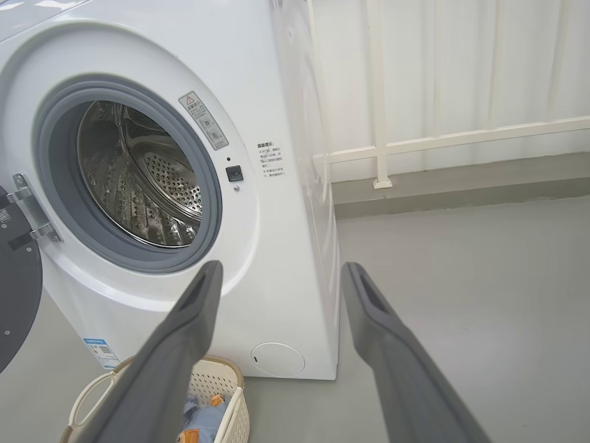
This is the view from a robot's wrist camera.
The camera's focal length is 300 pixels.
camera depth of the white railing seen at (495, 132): 109 centimetres.
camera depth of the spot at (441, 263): 87 centimetres.
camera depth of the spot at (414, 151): 114 centimetres.
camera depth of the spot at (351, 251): 101 centimetres.
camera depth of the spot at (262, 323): 52 centimetres.
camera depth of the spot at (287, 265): 46 centimetres.
